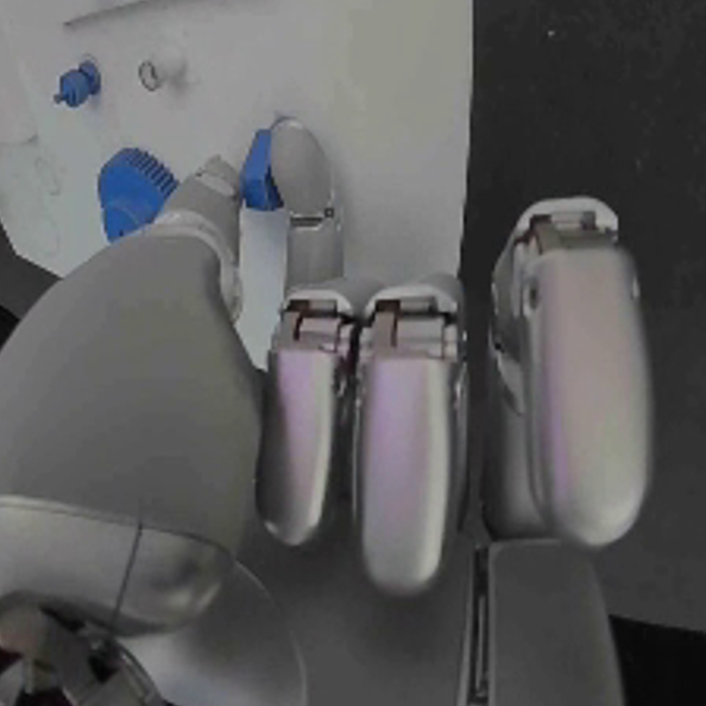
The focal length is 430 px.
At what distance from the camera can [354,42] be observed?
10.7 cm

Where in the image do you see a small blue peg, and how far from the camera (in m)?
(263, 171), 0.121 m

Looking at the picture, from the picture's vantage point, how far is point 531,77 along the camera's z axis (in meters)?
0.101

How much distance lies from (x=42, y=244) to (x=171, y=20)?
23.8cm

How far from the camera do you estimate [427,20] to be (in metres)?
0.097

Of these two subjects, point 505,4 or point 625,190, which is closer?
point 505,4

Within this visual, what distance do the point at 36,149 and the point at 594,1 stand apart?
0.281 metres

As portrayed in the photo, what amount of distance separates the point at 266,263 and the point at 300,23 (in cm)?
8.8

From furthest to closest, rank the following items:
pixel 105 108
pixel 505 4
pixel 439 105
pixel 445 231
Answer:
pixel 105 108
pixel 445 231
pixel 439 105
pixel 505 4

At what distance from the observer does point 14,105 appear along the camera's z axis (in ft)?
0.562

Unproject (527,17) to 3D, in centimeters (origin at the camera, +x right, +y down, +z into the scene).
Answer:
(4.7, -6.3, 9.1)

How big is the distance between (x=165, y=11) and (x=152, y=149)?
0.187 feet

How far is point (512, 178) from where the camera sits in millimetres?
120

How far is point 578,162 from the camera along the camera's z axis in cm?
11.1

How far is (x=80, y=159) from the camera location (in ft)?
0.617

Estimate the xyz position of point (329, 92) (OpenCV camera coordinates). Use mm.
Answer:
(-5, -62, 120)

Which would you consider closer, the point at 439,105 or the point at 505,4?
the point at 505,4

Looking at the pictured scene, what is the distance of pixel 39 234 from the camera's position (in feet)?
0.872
